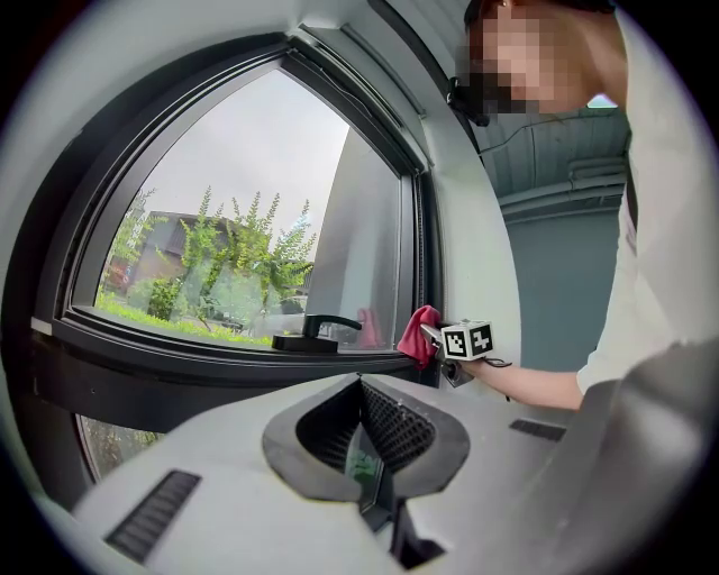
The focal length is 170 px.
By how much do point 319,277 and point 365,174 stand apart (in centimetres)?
43.0

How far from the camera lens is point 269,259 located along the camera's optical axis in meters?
0.29

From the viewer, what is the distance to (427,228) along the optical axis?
564mm

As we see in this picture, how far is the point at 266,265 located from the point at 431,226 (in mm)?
544

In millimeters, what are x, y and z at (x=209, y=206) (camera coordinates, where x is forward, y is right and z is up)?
(209, -242, 138)

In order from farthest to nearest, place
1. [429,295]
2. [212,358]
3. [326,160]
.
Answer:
[429,295]
[326,160]
[212,358]

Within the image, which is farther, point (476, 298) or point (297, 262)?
point (476, 298)

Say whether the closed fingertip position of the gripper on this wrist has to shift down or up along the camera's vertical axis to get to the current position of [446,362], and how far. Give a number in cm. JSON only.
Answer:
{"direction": "down", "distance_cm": 11.1}

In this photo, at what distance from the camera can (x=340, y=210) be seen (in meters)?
0.44

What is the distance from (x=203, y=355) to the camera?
0.14 meters

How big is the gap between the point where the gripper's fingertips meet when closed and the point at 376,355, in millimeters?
272

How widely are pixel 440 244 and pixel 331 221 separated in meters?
0.38

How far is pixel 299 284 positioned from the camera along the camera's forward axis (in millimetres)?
343

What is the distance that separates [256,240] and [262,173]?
14.4cm

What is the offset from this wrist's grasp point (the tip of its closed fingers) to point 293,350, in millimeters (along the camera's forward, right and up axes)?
(124, -102, -37)

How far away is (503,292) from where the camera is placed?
38.7 cm

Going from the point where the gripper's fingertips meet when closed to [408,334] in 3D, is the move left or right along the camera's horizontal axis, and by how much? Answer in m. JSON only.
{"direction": "right", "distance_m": 0.135}

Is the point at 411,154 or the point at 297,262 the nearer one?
the point at 297,262

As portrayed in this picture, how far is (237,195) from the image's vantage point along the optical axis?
0.799 ft

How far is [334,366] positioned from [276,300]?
16.2cm

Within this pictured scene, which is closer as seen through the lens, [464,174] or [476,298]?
[476,298]

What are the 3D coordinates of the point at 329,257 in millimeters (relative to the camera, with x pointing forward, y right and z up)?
(410, -68, 79)

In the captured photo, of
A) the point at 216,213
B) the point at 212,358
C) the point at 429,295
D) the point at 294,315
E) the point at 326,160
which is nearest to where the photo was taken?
the point at 212,358

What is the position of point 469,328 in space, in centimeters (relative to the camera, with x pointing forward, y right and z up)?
(27.3, 20.3, -7.1)

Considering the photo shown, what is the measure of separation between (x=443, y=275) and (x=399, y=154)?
1.642ft

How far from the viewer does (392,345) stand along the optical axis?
504mm

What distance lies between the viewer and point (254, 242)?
273 millimetres
